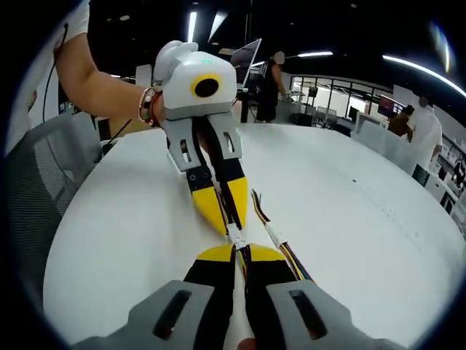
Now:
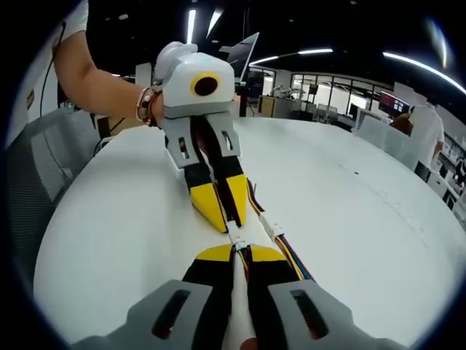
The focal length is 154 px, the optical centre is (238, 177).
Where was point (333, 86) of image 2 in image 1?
[332, 88]
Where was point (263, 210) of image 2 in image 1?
[268, 220]
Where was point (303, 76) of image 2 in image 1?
[303, 79]
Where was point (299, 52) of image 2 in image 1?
[299, 55]
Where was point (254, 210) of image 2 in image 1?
[260, 219]
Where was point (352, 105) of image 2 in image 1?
[351, 108]
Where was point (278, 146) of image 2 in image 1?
[279, 153]
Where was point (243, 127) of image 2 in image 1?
[245, 133]
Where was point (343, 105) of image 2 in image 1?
[342, 107]
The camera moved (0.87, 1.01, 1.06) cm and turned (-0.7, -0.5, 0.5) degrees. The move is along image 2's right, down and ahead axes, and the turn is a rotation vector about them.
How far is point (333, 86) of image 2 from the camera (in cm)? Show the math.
Same point in image 1: (332, 88)
Lens distortion: too large to triangulate
Depth: about 402.3 cm
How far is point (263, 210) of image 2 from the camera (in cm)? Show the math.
Same point in image 1: (268, 220)
Lens distortion: small
With the camera's turn undone = (268, 220) rotated by (0.7, 0.5, -0.5) degrees = (270, 218)
Disparity in y = 218 - 210 = 8 px, too small to triangulate
Depth: about 16.8 cm
